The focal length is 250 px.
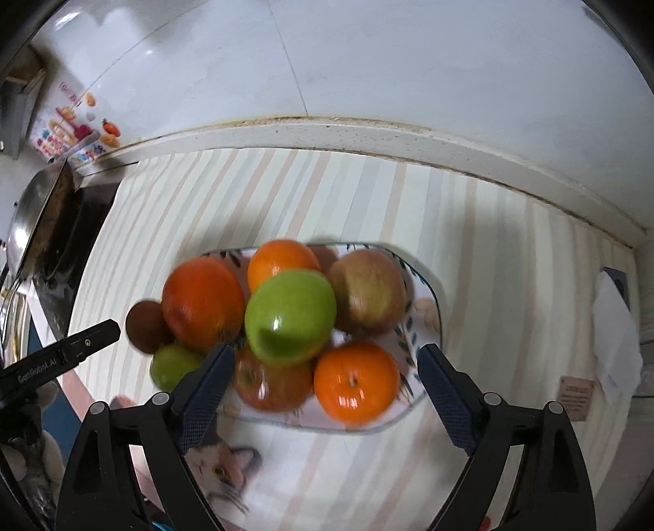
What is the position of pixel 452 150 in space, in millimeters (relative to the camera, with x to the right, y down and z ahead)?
(138, -138, 225)

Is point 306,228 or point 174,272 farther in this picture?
point 306,228

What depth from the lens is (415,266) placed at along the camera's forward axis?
22.5 centimetres

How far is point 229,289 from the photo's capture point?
19.0cm

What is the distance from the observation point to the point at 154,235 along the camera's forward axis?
0.309m

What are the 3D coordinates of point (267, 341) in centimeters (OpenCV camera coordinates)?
(-3.2, 3.6, 13.5)

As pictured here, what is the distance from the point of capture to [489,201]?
0.229m

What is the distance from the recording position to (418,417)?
7.19 inches

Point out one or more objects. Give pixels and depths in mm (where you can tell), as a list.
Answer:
- white cloth [617,327]
- brown round fruit [147,327]: 180 mm
- patterned plate [427,311]: 188 mm
- raised counter ledge [327,137]: 270 mm

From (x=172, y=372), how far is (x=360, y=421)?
150 mm

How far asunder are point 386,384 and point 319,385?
45 millimetres

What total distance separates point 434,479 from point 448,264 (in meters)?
0.207

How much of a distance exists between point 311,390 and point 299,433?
0.063 m

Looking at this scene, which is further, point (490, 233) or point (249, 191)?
point (249, 191)

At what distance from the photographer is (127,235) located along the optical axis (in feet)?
1.073

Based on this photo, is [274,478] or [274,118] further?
[274,118]

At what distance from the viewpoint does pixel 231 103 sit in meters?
0.252

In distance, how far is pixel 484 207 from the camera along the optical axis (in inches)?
8.98
